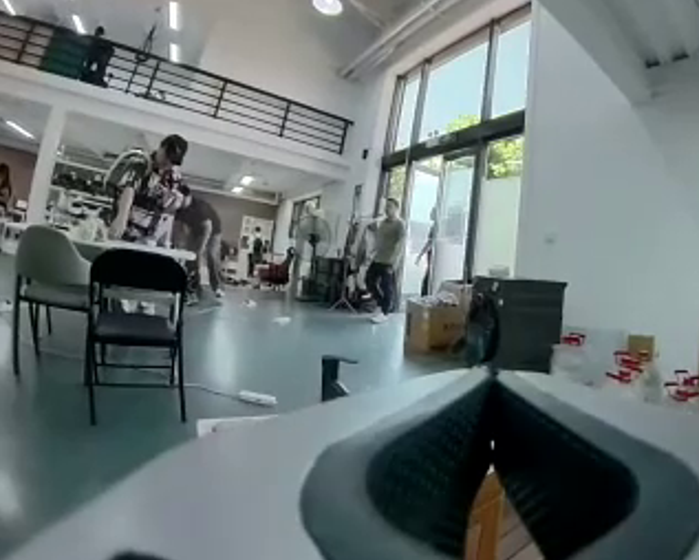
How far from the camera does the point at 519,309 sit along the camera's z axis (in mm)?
1915

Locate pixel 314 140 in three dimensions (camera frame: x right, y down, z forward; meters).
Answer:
(-0.785, -2.607, 6.261)

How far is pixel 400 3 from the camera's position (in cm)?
449.3

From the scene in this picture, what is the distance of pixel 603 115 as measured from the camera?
1.950 m

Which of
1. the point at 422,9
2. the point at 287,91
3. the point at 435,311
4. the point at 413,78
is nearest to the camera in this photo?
the point at 435,311

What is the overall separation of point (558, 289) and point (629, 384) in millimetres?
851

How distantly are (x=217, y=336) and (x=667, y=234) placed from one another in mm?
3774

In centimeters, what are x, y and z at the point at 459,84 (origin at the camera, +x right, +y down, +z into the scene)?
(144.8, -287.6, 418.0)

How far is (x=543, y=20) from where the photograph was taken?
2.461 m

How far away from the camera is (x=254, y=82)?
568.6cm

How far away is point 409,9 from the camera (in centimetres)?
453.7

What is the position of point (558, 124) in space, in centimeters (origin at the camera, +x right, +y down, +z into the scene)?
(182.3, -141.2, 236.8)

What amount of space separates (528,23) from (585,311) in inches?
148.49

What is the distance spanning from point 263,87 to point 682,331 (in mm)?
6942

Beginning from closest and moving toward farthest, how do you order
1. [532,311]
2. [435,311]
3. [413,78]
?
[532,311], [435,311], [413,78]

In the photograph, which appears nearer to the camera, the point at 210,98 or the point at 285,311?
the point at 285,311

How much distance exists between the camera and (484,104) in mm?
3622

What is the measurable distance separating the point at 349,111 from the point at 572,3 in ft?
19.275

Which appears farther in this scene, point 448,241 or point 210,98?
point 210,98

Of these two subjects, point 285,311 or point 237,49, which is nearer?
point 285,311

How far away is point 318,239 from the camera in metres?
5.880

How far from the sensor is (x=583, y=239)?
7.182 ft

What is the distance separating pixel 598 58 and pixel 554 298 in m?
1.653
